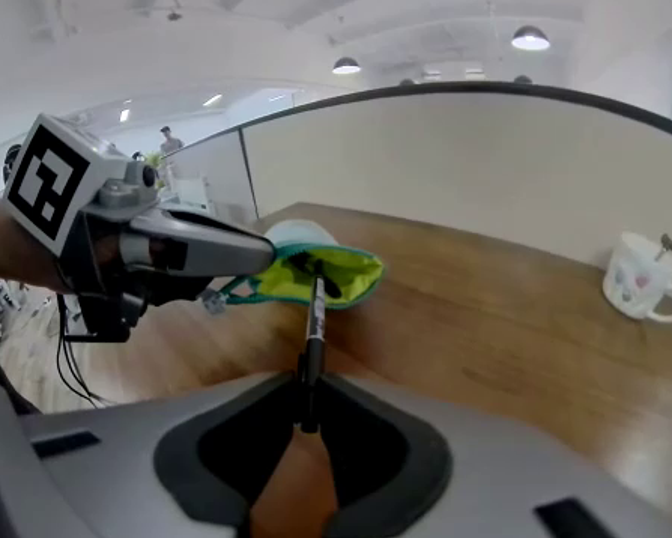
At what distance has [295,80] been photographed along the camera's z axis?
3538 mm

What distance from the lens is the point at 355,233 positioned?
44.5 centimetres

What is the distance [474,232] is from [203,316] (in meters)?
0.485

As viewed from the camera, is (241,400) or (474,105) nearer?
(241,400)

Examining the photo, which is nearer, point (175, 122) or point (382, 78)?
point (175, 122)

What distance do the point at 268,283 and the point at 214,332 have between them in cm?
11.8

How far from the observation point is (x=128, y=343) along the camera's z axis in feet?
0.711

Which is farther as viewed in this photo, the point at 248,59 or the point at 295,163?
the point at 248,59

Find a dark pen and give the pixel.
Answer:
(313, 319)

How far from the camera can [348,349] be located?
0.715 ft

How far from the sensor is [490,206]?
0.371m

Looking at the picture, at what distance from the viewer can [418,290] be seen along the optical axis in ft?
0.935

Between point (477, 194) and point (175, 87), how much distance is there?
463.7 centimetres

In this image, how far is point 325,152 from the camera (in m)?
0.536

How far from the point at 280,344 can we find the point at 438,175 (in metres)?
0.408

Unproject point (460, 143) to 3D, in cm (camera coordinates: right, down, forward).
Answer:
(22.9, -22.2, 35.3)

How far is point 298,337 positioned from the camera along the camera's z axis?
233 mm

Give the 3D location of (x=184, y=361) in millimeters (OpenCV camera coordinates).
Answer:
(-160, 101, 203)
